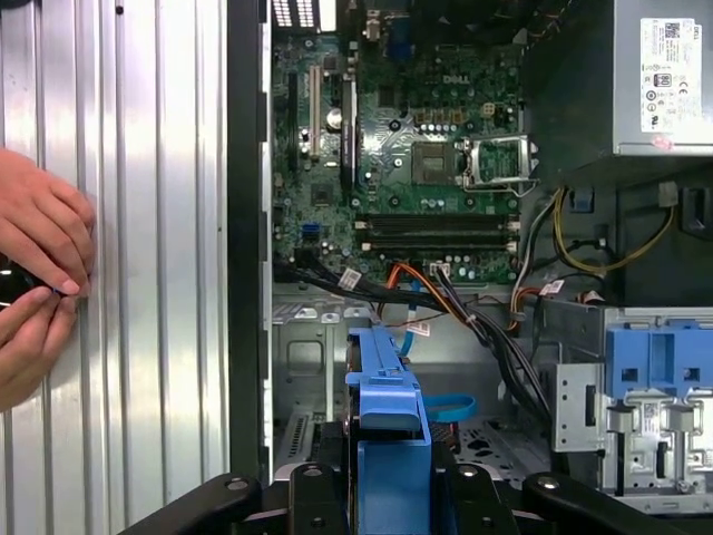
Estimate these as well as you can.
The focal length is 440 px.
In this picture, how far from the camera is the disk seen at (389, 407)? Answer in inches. 5.1 inches
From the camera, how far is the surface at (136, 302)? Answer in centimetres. 44.9 centimetres
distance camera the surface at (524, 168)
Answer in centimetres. 41.8 centimetres
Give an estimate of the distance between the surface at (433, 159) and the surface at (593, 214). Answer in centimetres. 17.6 centimetres
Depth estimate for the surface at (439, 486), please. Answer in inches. 4.7 inches
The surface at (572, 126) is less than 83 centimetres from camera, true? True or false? True
